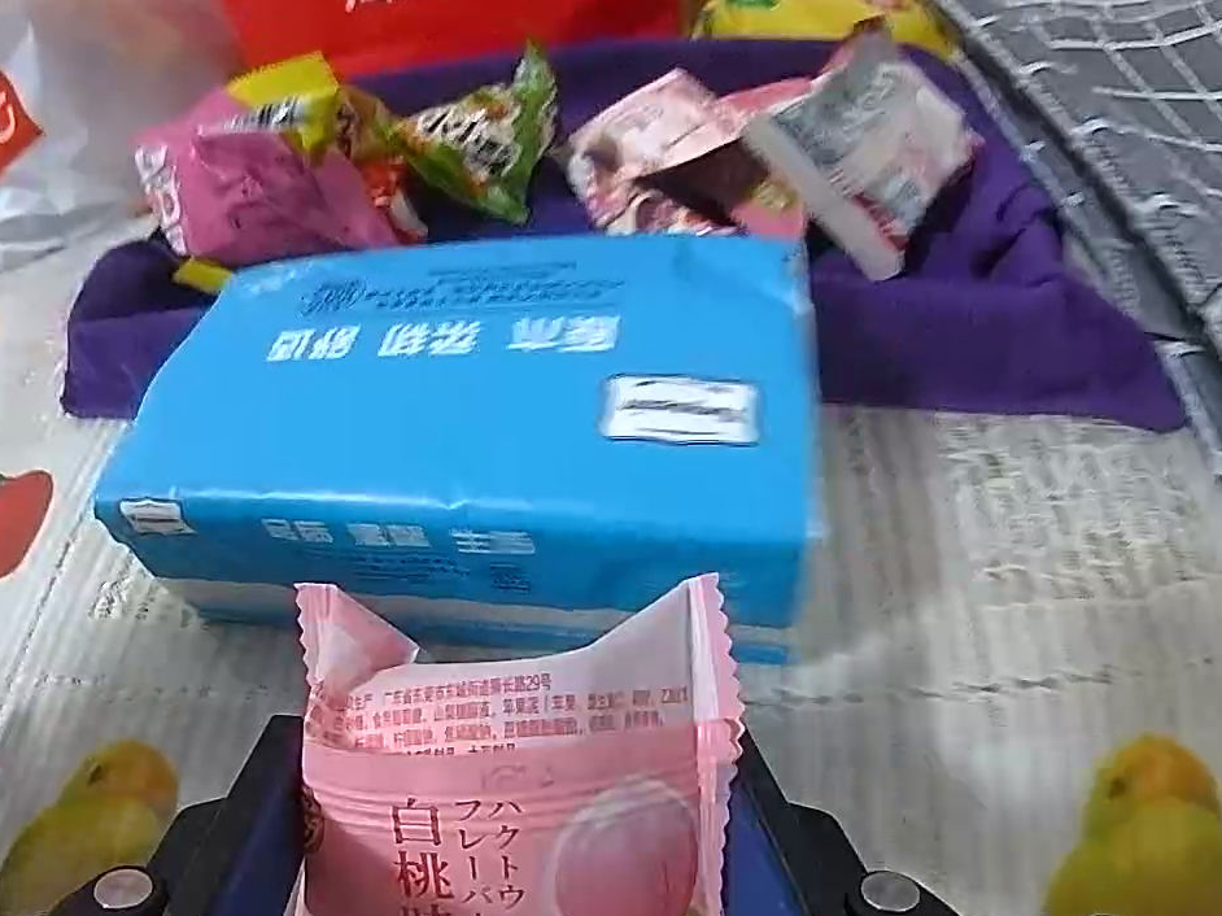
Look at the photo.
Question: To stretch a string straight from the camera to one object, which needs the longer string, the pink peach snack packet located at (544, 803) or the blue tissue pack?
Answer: the blue tissue pack

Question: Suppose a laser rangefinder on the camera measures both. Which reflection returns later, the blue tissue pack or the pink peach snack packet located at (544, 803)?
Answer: the blue tissue pack

